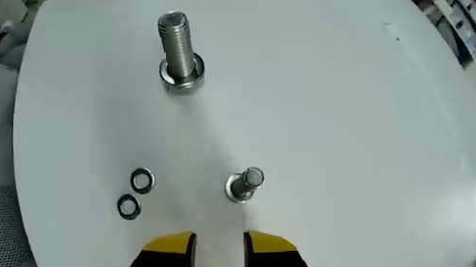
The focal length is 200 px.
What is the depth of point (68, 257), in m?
0.12
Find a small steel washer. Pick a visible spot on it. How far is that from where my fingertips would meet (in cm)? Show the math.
Where the fingertips would meet: at (226, 226), depth ~ 12.8 cm
Small steel washer: at (142, 172), depth ~ 14.2 cm
Forward = object depth - fingertip depth = 14.2 - 12.8 = 1.4 cm
Right of the fingertips ~ -6.1 cm
Down from the fingertips ~ -3.5 cm
Straight-line distance = sqrt(forward**2 + right**2 + down**2) = sqrt(1.4**2 + (-6.1)**2 + (-3.5)**2) = 7.2 cm
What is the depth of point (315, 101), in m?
0.16
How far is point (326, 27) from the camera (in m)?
0.19
